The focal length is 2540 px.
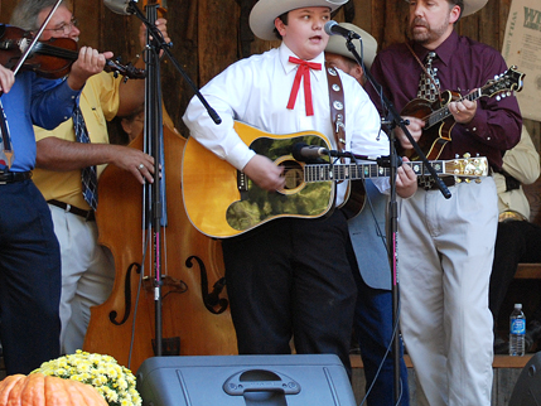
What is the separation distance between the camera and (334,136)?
31.2ft

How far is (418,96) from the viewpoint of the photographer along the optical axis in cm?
959

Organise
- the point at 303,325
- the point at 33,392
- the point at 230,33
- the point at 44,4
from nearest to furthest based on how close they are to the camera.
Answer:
the point at 33,392 → the point at 303,325 → the point at 44,4 → the point at 230,33

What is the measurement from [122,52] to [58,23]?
2.38 meters

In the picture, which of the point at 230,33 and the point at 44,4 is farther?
the point at 230,33

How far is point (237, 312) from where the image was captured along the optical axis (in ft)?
29.9

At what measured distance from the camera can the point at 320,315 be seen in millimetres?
9093

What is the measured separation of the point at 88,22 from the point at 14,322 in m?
3.92

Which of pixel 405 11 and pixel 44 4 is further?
pixel 405 11

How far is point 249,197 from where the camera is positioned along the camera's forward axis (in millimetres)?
9222

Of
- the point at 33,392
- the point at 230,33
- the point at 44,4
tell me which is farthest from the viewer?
the point at 230,33

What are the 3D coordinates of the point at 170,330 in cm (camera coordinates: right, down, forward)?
(-40, 52, 1028)

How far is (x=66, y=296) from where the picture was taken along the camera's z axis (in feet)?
35.4

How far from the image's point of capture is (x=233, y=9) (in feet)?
44.2

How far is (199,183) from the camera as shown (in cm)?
944

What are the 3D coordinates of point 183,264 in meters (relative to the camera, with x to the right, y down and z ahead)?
(-0.35, 0.25, 10.24)

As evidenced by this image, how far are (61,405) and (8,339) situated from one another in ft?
8.17

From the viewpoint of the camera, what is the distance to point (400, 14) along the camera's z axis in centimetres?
1383

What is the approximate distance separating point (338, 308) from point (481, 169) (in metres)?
0.72

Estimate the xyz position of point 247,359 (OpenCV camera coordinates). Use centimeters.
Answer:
(-7, 47, 759)

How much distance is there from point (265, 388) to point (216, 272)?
285cm

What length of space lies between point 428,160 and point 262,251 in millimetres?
790

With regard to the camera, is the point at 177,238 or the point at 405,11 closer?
the point at 177,238
